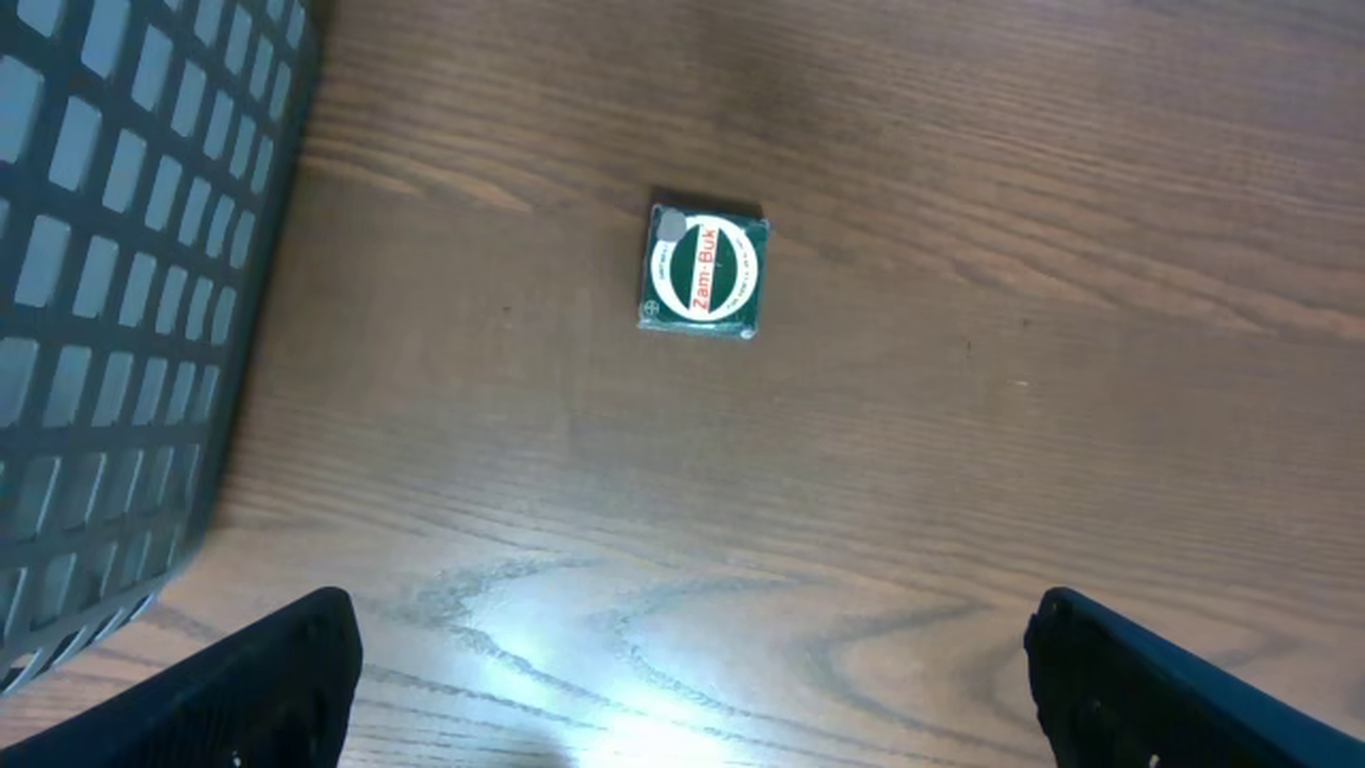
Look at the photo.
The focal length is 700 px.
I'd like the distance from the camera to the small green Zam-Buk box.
36.3 cm

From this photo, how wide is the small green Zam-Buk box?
6.3 cm

